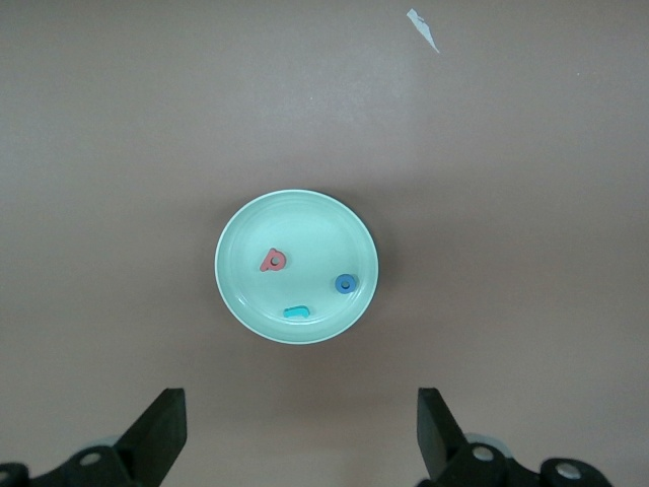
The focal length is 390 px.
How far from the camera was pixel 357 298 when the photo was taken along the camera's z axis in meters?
0.504

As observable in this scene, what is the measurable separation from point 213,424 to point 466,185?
48.2 cm

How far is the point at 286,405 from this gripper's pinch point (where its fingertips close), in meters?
0.430

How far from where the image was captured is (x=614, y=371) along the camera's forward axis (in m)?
0.544

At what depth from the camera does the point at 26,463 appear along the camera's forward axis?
585mm

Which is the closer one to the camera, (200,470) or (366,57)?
(366,57)

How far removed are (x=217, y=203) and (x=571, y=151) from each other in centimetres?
43.2

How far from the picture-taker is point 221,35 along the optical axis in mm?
436

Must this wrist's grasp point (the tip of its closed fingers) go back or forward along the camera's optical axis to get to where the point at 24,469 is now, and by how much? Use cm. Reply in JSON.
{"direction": "back", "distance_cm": 6.6}

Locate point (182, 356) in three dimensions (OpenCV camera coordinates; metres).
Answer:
(-0.201, 0.150, 0.540)

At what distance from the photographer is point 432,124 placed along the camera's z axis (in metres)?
0.459

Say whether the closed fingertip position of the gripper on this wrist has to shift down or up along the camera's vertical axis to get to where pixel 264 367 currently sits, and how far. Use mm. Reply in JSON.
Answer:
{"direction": "down", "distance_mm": 104}

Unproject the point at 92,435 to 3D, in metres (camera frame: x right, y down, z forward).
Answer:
(-0.346, 0.277, 0.574)

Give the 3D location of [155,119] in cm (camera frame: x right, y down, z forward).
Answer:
(-20.2, -15.1, 45.9)

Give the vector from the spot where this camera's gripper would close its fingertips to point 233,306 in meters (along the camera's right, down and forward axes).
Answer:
(-0.108, 0.012, 0.331)

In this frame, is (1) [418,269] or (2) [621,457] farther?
(2) [621,457]

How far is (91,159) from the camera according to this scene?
0.471 m

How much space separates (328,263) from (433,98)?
0.232 meters

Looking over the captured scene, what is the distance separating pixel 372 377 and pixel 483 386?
0.515 feet

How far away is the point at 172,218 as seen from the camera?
490 millimetres

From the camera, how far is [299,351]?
0.537 m

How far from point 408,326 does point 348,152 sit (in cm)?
24.1

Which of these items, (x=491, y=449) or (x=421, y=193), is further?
(x=421, y=193)

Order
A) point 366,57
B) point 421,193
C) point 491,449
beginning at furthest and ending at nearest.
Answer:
point 421,193 → point 366,57 → point 491,449

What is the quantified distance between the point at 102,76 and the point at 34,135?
111mm

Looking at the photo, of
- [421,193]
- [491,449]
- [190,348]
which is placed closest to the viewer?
[491,449]

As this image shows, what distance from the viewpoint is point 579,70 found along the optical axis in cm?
44.4
